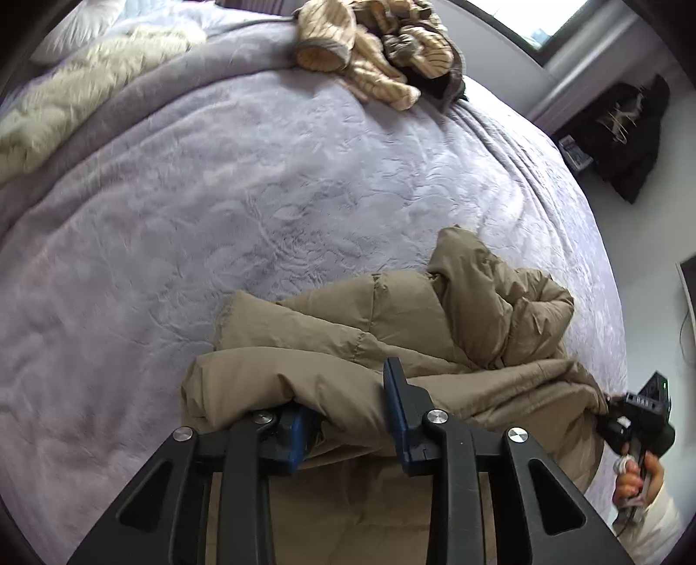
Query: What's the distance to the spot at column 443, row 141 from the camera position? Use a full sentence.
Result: The range from the camera to the spot at column 443, row 141 is 43.9 cm.
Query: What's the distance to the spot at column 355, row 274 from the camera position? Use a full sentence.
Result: The range from the camera to the spot at column 355, row 274 is 26.8 cm.
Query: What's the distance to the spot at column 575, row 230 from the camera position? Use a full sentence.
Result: The range from the camera to the spot at column 575, row 230 is 58.2 cm.
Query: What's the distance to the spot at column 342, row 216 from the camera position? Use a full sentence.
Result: The range from the camera to the spot at column 342, row 216 is 28.7 cm.
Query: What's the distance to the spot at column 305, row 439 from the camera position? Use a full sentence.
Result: The range from the camera to the spot at column 305, row 439 is 7.6 cm.
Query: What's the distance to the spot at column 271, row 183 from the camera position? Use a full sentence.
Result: The range from the camera to the spot at column 271, row 183 is 27.5 cm.
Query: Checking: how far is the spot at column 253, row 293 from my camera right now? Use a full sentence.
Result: The spot at column 253, row 293 lies at roughly 22.9 cm from the camera.
